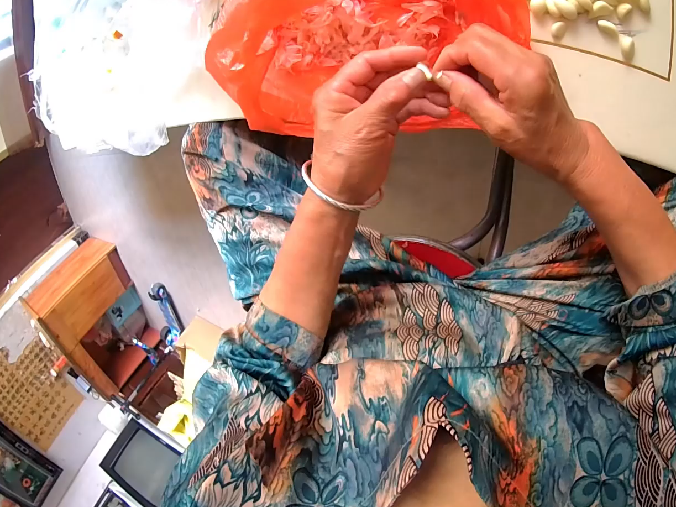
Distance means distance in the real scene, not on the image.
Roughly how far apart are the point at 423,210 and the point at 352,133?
0.685m

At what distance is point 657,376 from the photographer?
0.142 m

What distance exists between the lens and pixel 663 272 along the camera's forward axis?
163 mm

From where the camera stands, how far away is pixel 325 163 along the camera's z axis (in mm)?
231

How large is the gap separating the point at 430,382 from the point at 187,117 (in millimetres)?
436

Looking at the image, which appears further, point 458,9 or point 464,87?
point 458,9

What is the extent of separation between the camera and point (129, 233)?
5.727ft

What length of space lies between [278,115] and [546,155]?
9.72 inches

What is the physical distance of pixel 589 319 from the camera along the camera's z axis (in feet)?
0.878

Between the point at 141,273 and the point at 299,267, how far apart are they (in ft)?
7.030

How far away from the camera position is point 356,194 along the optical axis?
0.250 metres

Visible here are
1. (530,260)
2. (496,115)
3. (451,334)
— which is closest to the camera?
(496,115)

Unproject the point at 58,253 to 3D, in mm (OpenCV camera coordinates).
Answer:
(-2256, -43, 2035)

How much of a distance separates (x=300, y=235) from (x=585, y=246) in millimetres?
277

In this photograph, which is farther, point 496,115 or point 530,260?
point 530,260

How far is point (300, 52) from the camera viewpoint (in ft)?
0.981

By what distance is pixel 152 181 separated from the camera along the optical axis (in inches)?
51.08

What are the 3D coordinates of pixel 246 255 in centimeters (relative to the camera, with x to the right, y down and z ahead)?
(-11.8, 0.2, 42.4)

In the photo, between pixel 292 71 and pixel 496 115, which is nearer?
pixel 496 115

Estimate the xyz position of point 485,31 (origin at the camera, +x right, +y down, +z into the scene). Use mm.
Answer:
(91, -144, 169)

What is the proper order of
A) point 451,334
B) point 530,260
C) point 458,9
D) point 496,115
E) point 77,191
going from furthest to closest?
point 77,191 > point 530,260 > point 451,334 > point 458,9 > point 496,115

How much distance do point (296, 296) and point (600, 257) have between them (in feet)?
0.961

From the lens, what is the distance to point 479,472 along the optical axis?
134mm
